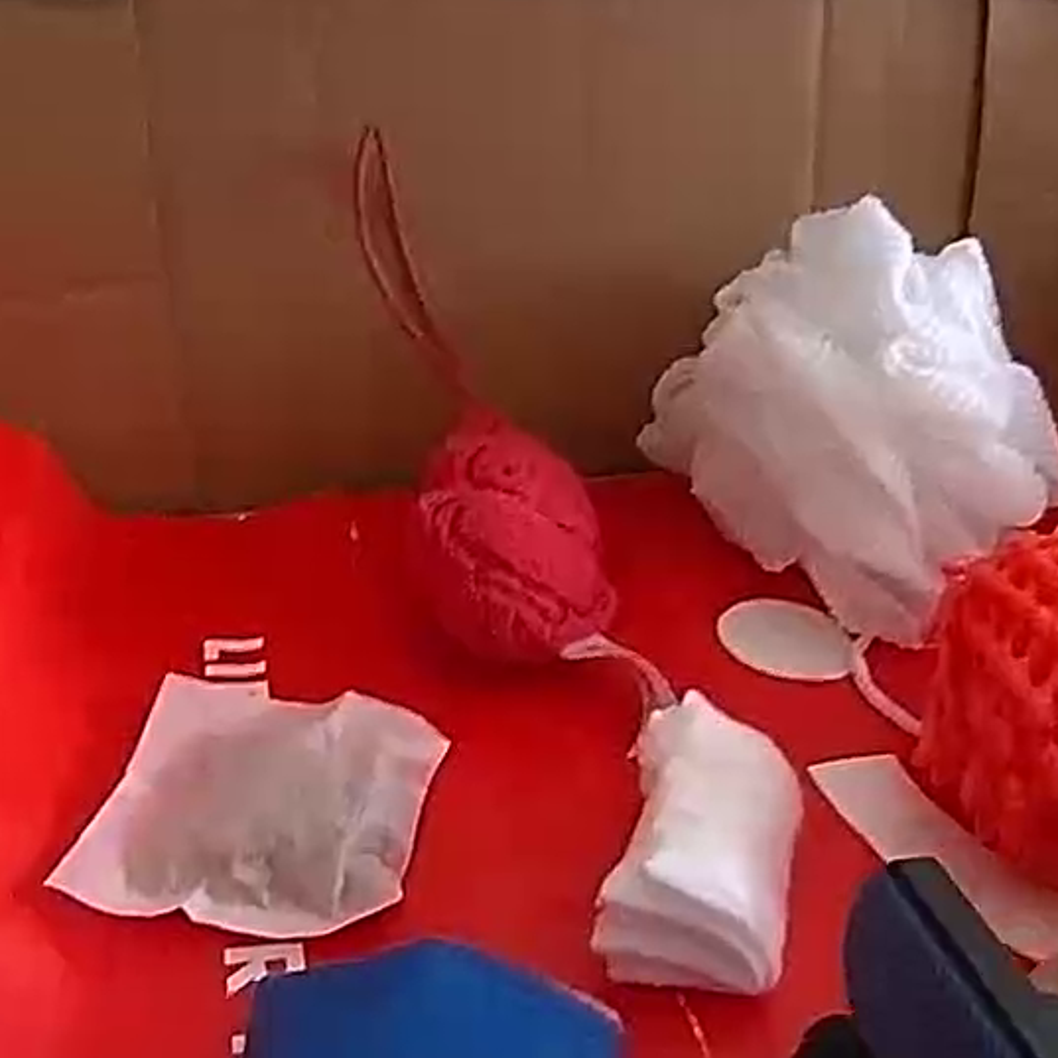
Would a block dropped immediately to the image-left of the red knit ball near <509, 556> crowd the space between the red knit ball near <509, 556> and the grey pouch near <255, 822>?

yes

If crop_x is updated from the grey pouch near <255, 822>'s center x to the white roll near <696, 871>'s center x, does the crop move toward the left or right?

right

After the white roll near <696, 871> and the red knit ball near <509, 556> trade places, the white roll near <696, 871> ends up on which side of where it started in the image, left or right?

left

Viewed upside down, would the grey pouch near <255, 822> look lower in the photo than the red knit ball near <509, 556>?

no

